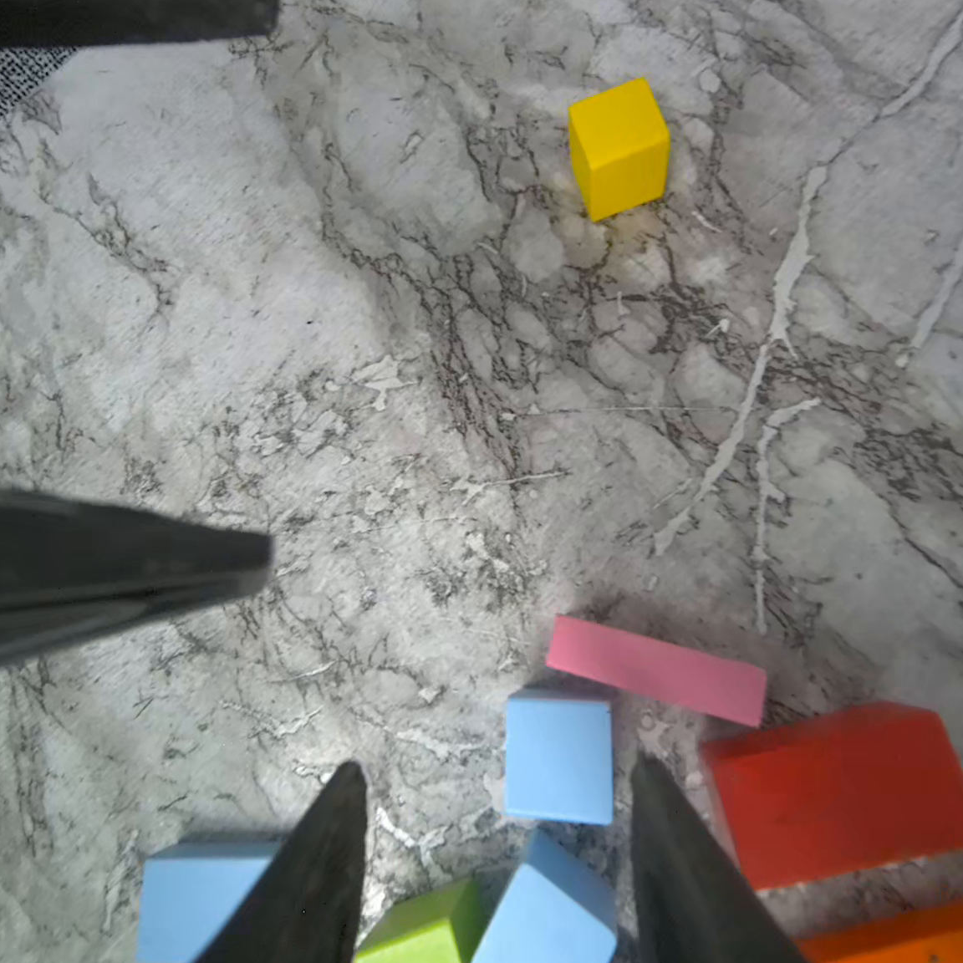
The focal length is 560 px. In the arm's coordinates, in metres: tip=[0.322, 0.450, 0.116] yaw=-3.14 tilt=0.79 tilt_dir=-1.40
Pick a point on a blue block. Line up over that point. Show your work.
Blue block: at (556, 752)
Spot straight below the gripper: (544, 746)
Error right in the image ~ 0.003 m
Error up in the image ~ -0.001 m
Image right, in the arm's axes = (cos(yaw), sin(yaw)) = (cos(-3.14), sin(-3.14)) = (-1.000, -0.002)
Image up, in the arm's axes = (-sin(yaw), cos(yaw)) = (0.002, -1.000)
Move = error right * image right + error up * image up = 0.003 * (-1.000, -0.002) + (-0.001) * (0.002, -1.000) = (-0.003, 0.001) m
Target = tip + move = (0.322, 0.450) + (-0.003, 0.001) = (0.319, 0.451) m
Length of the move = sqrt((-0.003)**2 + 0.001**2) = 0.003 m
Lined up before the move (within 0.02 m)? 0.003 < 0.02, so yes
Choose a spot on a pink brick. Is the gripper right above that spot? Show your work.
Pink brick: at (667, 672)
Spot straight below the gripper: (544, 746)
Error right in the image ~ 0.036 m
Error up in the image ~ 0.020 m
Image right, in the arm's axes = (cos(yaw), sin(yaw)) = (cos(-3.14), sin(-3.14)) = (-1.000, -0.002)
Image up, in the arm's axes = (-sin(yaw), cos(yaw)) = (0.002, -1.000)
Move = error right * image right + error up * image up = 0.036 * (-1.000, -0.002) + 0.020 * (0.002, -1.000) = (-0.036, -0.020) m
Target = tip + move = (0.322, 0.450) + (-0.036, -0.020) = (0.286, 0.430) m
Length of the move = sqrt((-0.036)**2 + (-0.020)**2) = 0.041 m
Lined up (within 0.02 m)? 0.041 >= 0.02, so no
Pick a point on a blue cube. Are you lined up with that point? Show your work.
Blue cube: at (199, 878)
Spot straight below the gripper: (544, 746)
Error right in the image ~ -0.116 m
Error up in the image ~ -0.042 m
Image right, in the arm's axes = (cos(yaw), sin(yaw)) = (cos(-3.14), sin(-3.14)) = (-1.000, -0.002)
Image up, in the arm's axes = (-sin(yaw), cos(yaw)) = (0.002, -1.000)
Move = error right * image right + error up * image up = -0.116 * (-1.000, -0.002) + (-0.042) * (0.002, -1.000) = (0.116, 0.042) m
Target = tip + move = (0.322, 0.450) + (0.116, 0.042) = (0.438, 0.492) m
Length of the move = sqrt(0.116**2 + 0.042**2) = 0.123 m
Lined up (within 0.02 m)? 0.123 >= 0.02, so no
